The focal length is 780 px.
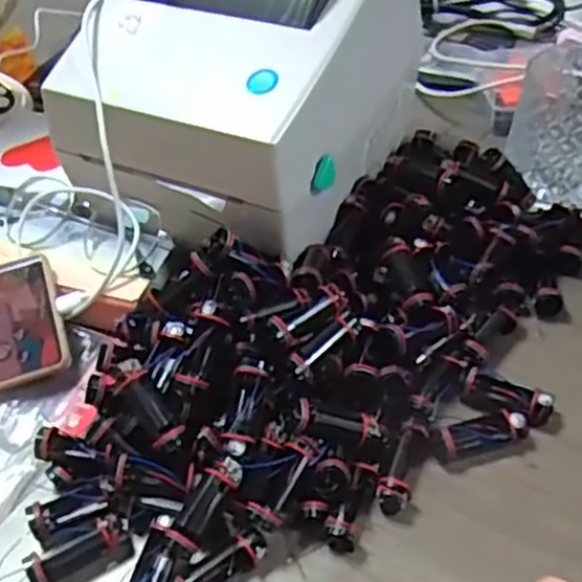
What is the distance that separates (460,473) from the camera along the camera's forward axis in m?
0.406

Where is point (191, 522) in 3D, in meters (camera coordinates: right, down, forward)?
(-0.047, 0.108, 0.367)

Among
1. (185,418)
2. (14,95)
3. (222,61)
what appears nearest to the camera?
(185,418)

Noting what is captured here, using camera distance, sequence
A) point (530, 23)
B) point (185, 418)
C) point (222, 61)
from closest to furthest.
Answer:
point (185, 418) < point (222, 61) < point (530, 23)

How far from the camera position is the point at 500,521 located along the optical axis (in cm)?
38.3

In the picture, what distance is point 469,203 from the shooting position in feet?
1.684

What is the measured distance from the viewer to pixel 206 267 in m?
0.432

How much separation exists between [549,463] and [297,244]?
0.602 ft

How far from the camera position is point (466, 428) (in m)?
0.415

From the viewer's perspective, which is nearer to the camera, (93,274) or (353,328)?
(353,328)

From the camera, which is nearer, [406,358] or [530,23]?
[406,358]

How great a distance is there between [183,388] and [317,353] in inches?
2.84

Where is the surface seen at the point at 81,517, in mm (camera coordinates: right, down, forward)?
(-106, 115, 396)

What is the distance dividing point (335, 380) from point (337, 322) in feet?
0.098

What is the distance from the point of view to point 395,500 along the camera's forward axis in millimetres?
387

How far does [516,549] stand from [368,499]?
7.2 centimetres

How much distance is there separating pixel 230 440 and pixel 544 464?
16.1 centimetres

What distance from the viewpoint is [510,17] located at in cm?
75.4

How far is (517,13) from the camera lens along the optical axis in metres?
0.753

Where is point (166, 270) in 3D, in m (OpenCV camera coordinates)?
(-0.077, -0.013, 0.487)

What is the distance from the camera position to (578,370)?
44.6cm

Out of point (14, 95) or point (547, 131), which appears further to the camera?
point (14, 95)

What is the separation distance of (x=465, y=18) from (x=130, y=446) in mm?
552
